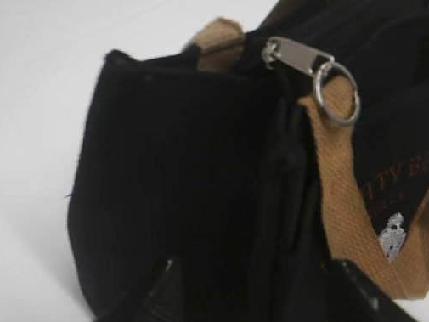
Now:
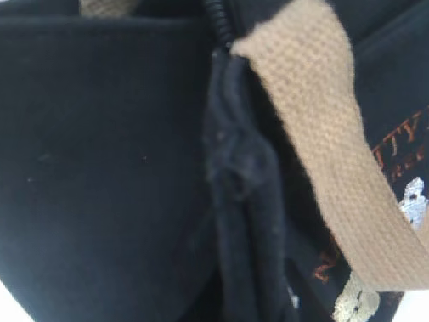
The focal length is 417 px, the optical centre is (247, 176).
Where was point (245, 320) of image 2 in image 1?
moved
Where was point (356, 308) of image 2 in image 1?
hidden
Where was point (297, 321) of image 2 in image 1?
on the gripper
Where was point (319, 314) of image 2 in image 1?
on the gripper
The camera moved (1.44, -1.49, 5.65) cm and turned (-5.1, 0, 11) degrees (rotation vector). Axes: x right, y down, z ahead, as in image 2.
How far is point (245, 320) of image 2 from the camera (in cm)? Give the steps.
Same point in image 1: it moved, so can't triangulate
Depth by eye: about 8.8 cm
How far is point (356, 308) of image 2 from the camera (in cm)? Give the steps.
Same point in image 1: hidden, so can't triangulate
Depth by eye: about 16.9 cm
